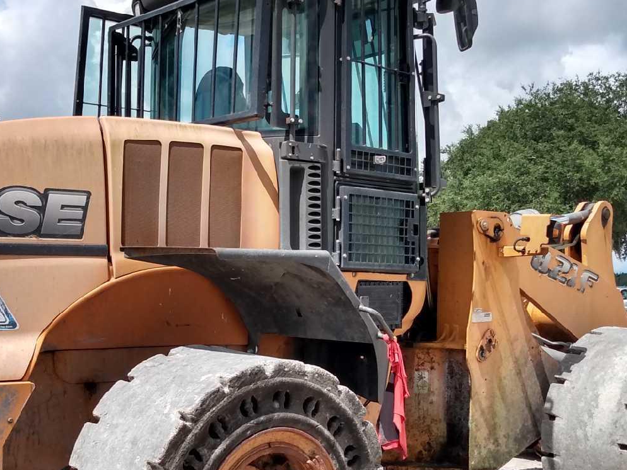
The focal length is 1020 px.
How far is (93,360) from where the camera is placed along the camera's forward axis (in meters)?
4.55

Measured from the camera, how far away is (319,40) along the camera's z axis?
5467mm

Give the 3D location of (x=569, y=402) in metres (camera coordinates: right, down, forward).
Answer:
(1.54, 1.02, 6.19)

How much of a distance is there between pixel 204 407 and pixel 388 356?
1.36 metres

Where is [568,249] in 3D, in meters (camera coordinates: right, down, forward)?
(1.77, 0.11, 7.20)

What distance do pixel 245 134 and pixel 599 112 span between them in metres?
38.1

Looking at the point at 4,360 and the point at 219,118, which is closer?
the point at 4,360

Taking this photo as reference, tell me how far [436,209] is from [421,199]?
30.7 m

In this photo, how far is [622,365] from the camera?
6189mm

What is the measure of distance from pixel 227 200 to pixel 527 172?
34726 mm

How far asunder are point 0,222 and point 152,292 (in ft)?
2.56

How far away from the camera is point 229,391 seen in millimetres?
3943

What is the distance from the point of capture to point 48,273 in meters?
4.22

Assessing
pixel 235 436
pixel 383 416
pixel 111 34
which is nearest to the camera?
pixel 235 436

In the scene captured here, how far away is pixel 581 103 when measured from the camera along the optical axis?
41681 mm

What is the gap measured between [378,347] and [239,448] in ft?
3.74

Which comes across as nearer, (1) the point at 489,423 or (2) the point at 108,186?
(2) the point at 108,186

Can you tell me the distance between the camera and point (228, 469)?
4.00m

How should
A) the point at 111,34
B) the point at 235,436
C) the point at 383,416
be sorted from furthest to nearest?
the point at 111,34 > the point at 383,416 > the point at 235,436

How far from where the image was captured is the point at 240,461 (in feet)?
13.3

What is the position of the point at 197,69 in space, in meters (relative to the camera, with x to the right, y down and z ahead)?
(-0.64, -0.91, 5.67)

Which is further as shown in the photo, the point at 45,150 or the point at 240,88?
the point at 240,88

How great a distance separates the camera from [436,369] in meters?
6.22
